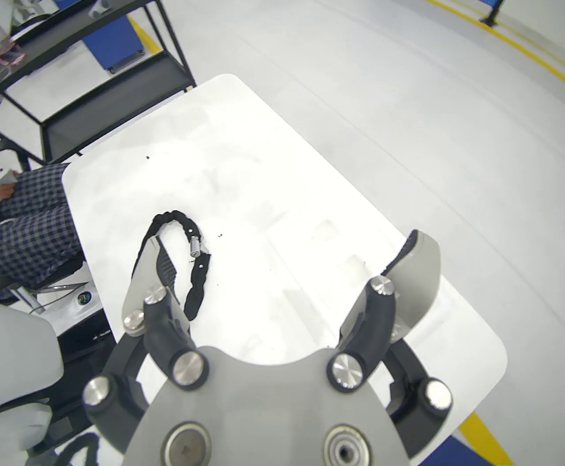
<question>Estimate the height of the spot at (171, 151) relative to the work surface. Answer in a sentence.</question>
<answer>It's 0.0 centimetres up.</answer>
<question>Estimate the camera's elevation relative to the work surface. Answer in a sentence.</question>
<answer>The camera is at 43.8 centimetres.</answer>
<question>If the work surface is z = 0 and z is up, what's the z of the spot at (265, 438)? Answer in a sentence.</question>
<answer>It's 37.8 centimetres up.</answer>
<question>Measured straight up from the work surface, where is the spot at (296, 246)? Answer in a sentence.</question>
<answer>Its height is 3.4 centimetres.</answer>
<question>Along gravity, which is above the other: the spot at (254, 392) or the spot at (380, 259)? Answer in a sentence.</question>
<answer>The spot at (254, 392) is higher.</answer>
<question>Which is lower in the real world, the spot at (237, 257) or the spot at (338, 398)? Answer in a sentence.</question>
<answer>The spot at (237, 257) is lower.</answer>
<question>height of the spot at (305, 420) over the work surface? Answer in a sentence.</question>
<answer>Its height is 37.5 centimetres.</answer>
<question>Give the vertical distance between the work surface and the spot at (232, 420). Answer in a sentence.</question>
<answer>It's 37.6 centimetres up.</answer>
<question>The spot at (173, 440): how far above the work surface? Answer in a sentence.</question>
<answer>Its height is 38.1 centimetres.</answer>
